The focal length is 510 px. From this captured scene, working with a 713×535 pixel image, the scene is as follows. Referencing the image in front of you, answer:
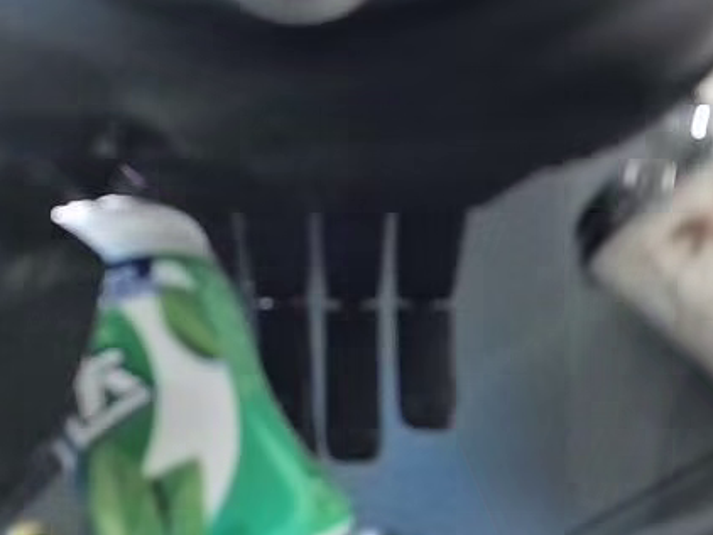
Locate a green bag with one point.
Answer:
[188,446]

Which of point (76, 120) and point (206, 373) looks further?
point (206, 373)

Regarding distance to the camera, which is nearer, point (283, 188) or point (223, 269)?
point (283, 188)

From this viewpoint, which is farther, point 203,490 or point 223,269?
point 223,269

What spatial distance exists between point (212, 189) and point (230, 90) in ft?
0.095

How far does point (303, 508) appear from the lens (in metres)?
0.087

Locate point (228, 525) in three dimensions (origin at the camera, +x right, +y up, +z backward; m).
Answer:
(-0.022, -0.045, -0.084)

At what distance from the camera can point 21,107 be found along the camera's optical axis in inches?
2.43

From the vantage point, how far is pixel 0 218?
2.56 inches

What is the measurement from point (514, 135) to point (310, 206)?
0.125ft

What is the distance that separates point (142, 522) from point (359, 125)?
0.244 ft

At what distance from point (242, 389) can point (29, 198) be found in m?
0.046

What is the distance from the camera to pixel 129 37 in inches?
1.99

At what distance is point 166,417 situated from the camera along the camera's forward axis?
8.9 centimetres

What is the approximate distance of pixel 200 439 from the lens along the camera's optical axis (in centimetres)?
8.8

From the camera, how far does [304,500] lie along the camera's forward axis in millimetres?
88

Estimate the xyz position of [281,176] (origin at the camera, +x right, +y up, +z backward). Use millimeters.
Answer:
(-11, 13, -75)

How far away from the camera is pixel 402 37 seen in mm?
54
